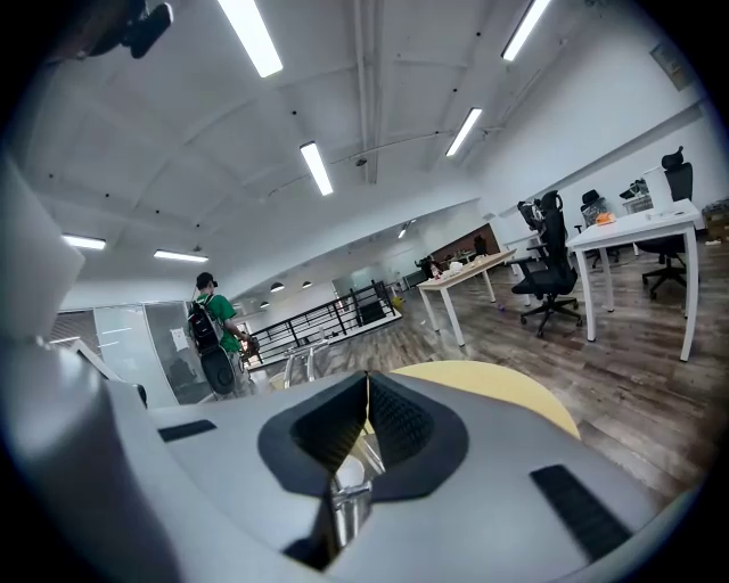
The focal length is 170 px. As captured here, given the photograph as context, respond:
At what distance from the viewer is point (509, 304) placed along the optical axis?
2019 millimetres

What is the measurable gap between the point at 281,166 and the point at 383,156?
2095 millimetres

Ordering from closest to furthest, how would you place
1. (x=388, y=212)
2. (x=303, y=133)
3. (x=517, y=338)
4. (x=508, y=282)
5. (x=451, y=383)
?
(x=451, y=383), (x=517, y=338), (x=303, y=133), (x=508, y=282), (x=388, y=212)

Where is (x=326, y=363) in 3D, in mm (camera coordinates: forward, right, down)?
(2883, -712, 1372)

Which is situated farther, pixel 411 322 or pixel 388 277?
pixel 388 277

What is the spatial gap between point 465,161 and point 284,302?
656.9 cm

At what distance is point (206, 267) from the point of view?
400.1 cm

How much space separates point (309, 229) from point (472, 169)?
4647 millimetres

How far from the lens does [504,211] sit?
3.432 meters

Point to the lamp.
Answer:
[345,497]

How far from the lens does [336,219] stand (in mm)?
4021

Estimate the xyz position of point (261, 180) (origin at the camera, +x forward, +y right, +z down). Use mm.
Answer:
(2763, -2055, -2087)

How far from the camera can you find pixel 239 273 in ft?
13.415

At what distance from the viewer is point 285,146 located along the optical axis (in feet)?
7.437

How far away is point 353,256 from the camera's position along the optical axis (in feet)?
17.018

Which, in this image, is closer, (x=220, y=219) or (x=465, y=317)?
(x=465, y=317)

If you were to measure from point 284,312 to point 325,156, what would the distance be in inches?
166.78

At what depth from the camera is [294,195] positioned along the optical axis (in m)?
3.577
